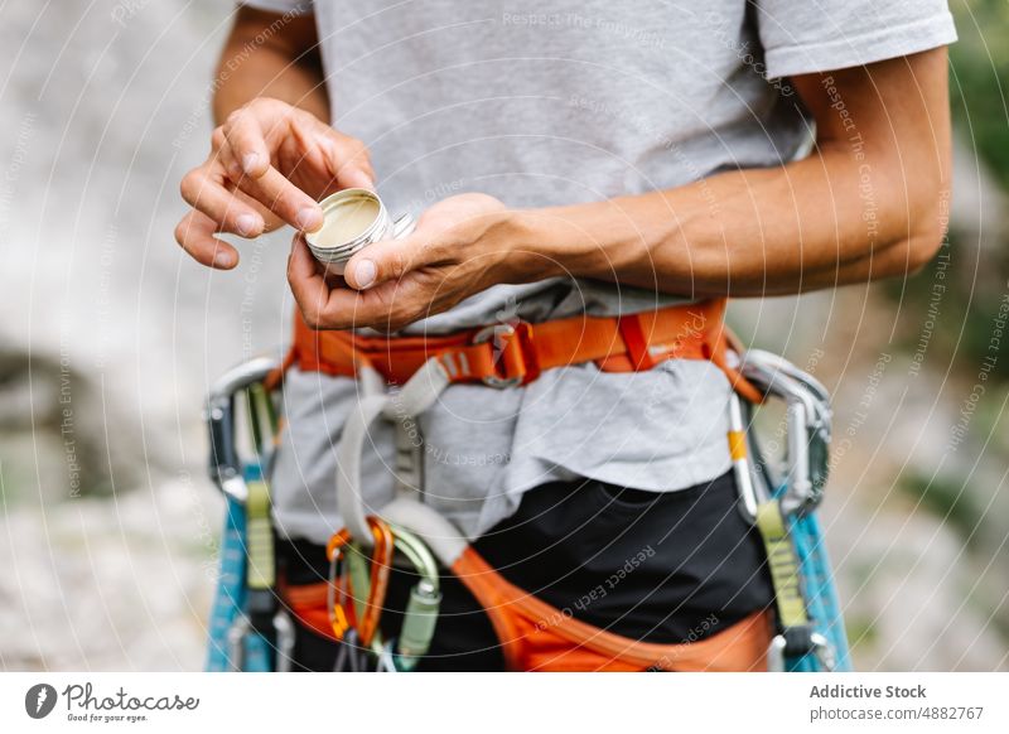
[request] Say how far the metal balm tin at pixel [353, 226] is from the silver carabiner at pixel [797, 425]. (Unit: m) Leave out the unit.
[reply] 0.382
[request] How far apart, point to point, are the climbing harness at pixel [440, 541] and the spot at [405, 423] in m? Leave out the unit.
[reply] 0.092
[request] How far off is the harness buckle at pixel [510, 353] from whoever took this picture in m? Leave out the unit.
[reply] 1.051
